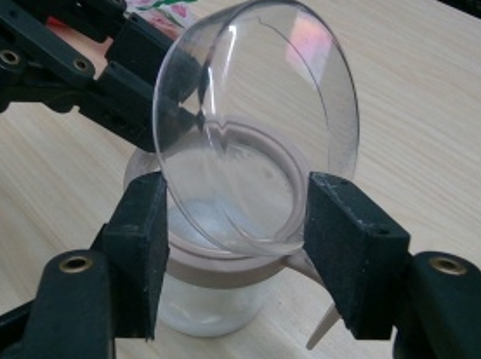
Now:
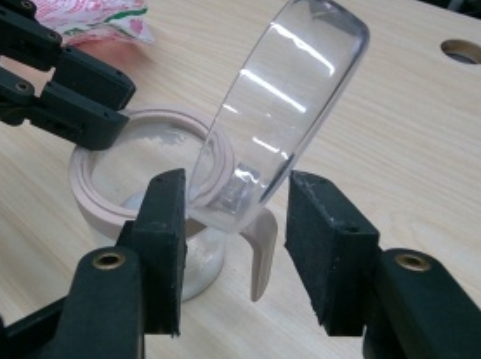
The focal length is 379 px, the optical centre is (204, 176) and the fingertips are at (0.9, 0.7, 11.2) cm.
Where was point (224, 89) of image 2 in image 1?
[270, 92]
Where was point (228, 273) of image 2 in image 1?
[273, 306]
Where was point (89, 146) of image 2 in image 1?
[144, 146]
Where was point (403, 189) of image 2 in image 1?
[463, 229]
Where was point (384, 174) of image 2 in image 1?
[442, 209]
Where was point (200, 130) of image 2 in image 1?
[270, 151]
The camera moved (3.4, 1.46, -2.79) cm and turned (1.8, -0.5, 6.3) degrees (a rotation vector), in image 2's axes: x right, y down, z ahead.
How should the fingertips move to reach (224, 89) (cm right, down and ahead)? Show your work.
Match in image 1: (270, 92)
Lens distortion: small
Without the rotation = (270, 92) rotated by (-1.8, 0.5, -6.3) degrees = (264, 97)
Parallax in x = 264 - 224 = 40 px
Pixels from centre = 264 - 204 = 60 px
Depth = (focal length × move right - pixels from centre × move ahead) / parallax = (379 × 3.4 - 60 × (-2.79)) / 40 = (1288.6 - (-167.4)) / 40 = 1456 / 40 = 36.4 cm
Right of the camera = (x - centre x) × depth / focal length = (224 - 204) × 36.4 / 379 = 1.9 cm
Down from the camera = (y - centre y) × depth / focal length = (89 - 176) × 36.4 / 379 = -8.4 cm
From the fingertips = (right, down, depth) - fingertips = (1.9, -8.4, 36.4) - (0.9, 0.7, 11.2) = (1.0, -9.1, 25.2) cm
Between the fingers? no
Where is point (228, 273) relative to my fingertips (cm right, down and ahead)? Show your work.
Match in image 1: (273, 306)
Lens distortion: small
Without the rotation = (273, 306) rotated by (-1.8, 0.5, -6.3) degrees = (292, 311)
Parallax in x = 292 - 228 = 64 px
Pixels from centre = 292 - 204 = 88 px
Depth = (focal length × move right - pixels from centre × move ahead) / parallax = (379 × 3.4 - 88 × (-2.79)) / 64 = (1288.6 - (-245.52)) / 64 = 1534.12 / 64 = 24.0 cm
Right of the camera = (x - centre x) × depth / focal length = (228 - 204) × 24.0 / 379 = 1.5 cm
Down from the camera = (y - centre y) × depth / focal length = (273 - 176) × 24.0 / 379 = 6.1 cm
From the fingertips = (right, down, depth) - fingertips = (1.5, 6.1, 24.0) - (0.9, 0.7, 11.2) = (0.6, 5.4, 12.8) cm
Between the fingers? no
